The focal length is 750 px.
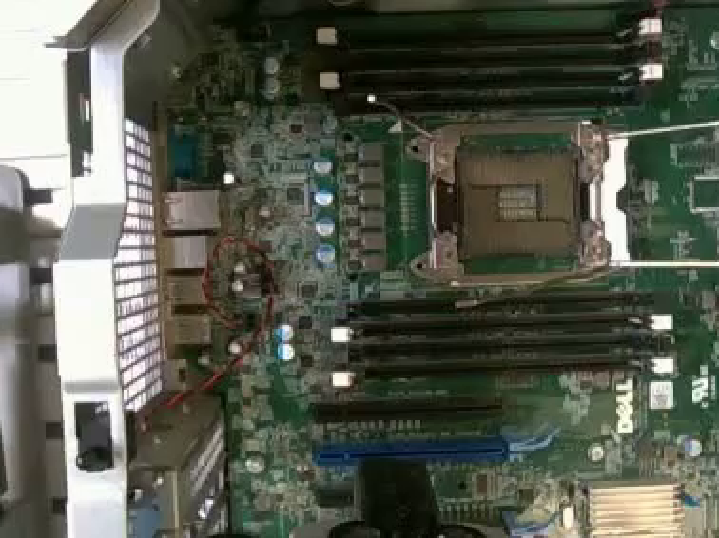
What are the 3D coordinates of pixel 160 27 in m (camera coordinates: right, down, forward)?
(-0.064, -0.078, 0.239)

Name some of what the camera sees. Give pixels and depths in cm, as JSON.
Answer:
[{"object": "green board", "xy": [276, 173], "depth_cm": 35.8}, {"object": "square socket", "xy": [516, 202], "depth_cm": 36.0}]

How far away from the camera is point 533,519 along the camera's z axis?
366mm

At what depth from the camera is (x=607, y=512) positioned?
0.36 meters

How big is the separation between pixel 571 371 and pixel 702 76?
154mm

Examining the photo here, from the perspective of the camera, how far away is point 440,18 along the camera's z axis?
0.36 m

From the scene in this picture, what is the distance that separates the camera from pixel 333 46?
346 mm

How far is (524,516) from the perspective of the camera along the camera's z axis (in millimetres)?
366

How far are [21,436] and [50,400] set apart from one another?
23 millimetres

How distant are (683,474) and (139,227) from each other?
281 mm

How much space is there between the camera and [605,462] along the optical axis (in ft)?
1.20

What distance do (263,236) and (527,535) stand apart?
0.19 meters

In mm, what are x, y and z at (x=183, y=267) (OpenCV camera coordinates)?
(-78, -1, 331)

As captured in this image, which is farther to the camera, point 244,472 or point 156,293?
point 244,472

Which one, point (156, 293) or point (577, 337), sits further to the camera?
point (577, 337)

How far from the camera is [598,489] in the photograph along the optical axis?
0.36 meters

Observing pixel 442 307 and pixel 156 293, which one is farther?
pixel 442 307

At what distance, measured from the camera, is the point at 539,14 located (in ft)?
1.17
